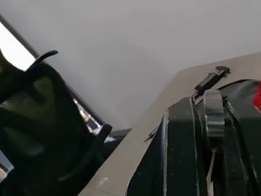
Say whether pixel (255, 157) is located less than 5 in from the camera that shot this. -> Yes
Report the depth value at pixel (245, 81). Give it in inches. Just the number. -> 23.6
Which one's further back, pixel (201, 84) or pixel (257, 177)? -> pixel (201, 84)
Need depth of pixel (254, 150) from the camera. Give it in inches. Just the number. -> 2.7
